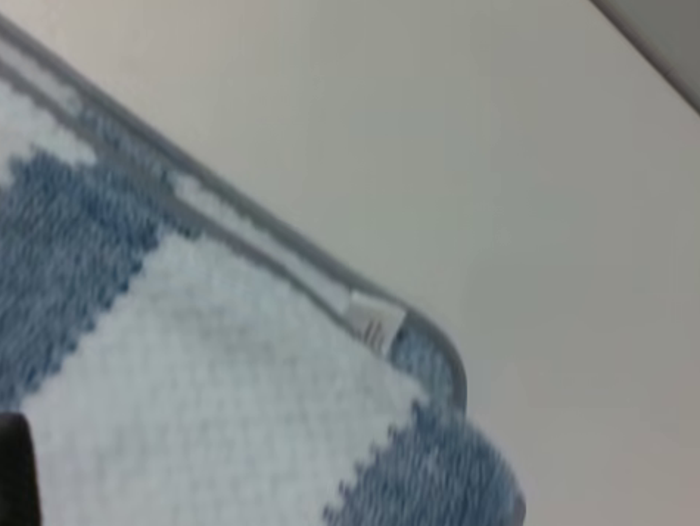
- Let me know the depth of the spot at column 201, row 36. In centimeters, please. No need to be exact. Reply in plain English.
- Roughly 34 centimeters from the viewpoint.
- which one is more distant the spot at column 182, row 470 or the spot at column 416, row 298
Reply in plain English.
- The spot at column 416, row 298 lies farther out.
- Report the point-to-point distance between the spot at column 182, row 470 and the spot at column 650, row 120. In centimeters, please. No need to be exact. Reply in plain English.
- Close to 25 centimeters.
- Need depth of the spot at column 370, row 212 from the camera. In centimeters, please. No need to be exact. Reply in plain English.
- That's 34 centimeters.
